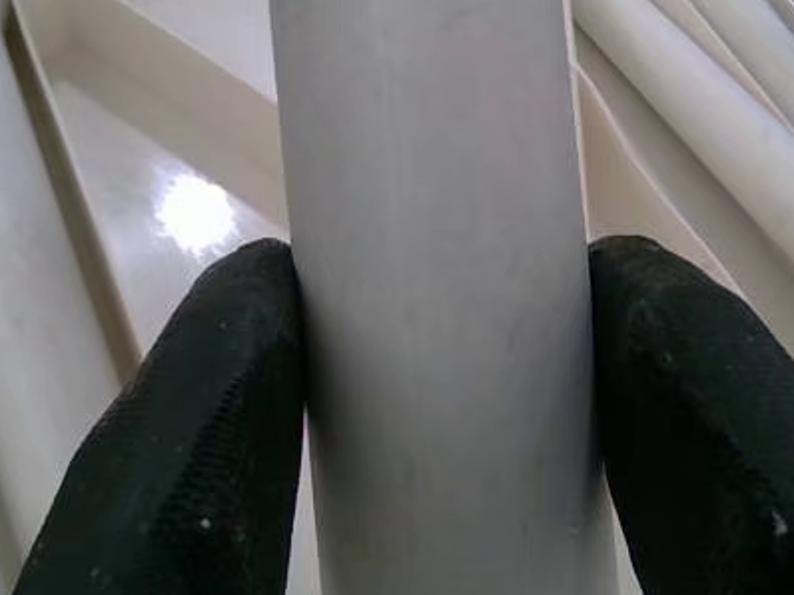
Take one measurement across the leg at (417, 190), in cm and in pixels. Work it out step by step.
Real span ≈ 3.1 cm
Edge pixels: (289, 202), (579, 176)
Apparent span = √((579 − 289)² + (202 − 176)²) = 291 px
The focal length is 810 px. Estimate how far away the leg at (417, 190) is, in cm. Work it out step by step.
Depth = focal length × real span ÷ apparent span = 810 × 3.1 ÷ 291 = 8.6 cm
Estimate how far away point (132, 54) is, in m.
0.243
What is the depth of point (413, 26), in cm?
8.0
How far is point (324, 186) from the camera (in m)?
0.084
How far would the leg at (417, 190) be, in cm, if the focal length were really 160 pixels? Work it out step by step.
Depth = focal length × real span ÷ apparent span = 160 × 3.1 ÷ 291 = 1.7 cm
